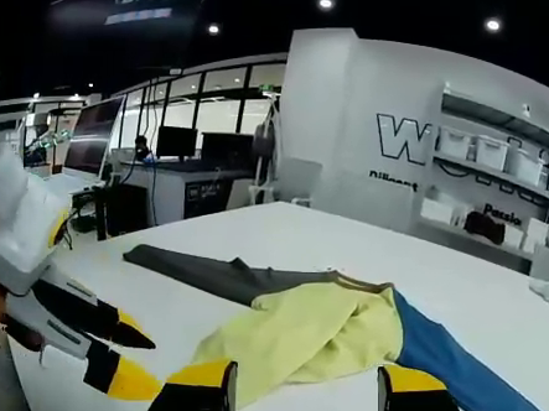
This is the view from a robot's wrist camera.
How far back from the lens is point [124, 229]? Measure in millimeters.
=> 2473mm
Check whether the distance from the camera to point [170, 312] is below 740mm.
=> yes
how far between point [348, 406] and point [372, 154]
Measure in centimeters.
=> 264.4cm
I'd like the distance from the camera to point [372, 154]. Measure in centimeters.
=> 256.2cm
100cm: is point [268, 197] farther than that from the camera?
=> yes
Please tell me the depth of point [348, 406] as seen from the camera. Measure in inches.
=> 8.1in
